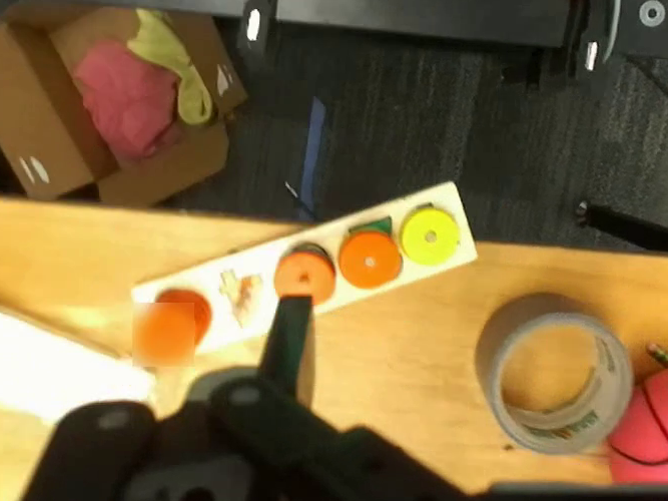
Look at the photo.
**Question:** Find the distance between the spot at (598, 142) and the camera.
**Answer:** 1.35 m

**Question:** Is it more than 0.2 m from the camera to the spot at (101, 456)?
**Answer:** No

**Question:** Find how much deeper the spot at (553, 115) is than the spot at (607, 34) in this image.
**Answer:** 0.83 m

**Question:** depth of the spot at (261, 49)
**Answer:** 0.50 m

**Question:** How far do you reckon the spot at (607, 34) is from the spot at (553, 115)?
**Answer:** 0.87 m

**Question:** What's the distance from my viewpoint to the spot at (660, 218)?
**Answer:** 1.38 m

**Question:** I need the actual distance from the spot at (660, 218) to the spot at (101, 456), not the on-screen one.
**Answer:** 1.44 m

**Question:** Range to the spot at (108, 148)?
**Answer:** 1.30 m

